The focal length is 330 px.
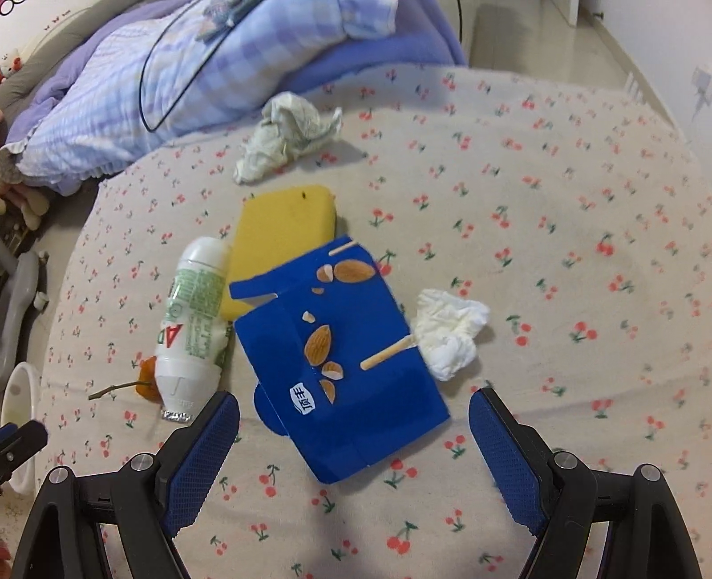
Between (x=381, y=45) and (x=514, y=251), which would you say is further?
(x=381, y=45)

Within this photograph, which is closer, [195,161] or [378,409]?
[378,409]

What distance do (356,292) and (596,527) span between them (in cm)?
18.7

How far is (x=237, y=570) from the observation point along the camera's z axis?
138mm

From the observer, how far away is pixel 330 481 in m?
0.138

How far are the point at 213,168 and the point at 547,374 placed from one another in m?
0.330

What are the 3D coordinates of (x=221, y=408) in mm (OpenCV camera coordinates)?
(-37, 29, 82)

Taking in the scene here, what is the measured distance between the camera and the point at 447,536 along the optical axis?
0.133 metres

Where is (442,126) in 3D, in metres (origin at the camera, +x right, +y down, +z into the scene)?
(0.072, -0.149, 0.250)

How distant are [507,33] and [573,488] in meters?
1.651

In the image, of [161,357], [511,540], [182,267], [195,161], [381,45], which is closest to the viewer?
[511,540]

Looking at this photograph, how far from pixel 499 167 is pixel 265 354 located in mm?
211

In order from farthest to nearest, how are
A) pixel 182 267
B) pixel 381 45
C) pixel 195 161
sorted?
pixel 195 161 → pixel 381 45 → pixel 182 267

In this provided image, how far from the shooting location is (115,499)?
0.143 feet

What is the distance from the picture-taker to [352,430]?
0.470 feet

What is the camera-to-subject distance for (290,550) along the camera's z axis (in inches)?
5.54

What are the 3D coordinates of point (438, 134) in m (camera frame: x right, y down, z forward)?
(0.067, -0.138, 0.247)

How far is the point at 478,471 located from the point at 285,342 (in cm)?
11.6

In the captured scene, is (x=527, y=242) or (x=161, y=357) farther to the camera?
(x=527, y=242)

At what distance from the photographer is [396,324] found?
5.95 inches

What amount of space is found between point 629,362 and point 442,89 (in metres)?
0.272

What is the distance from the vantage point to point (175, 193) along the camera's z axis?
0.954 feet

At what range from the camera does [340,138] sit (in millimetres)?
265
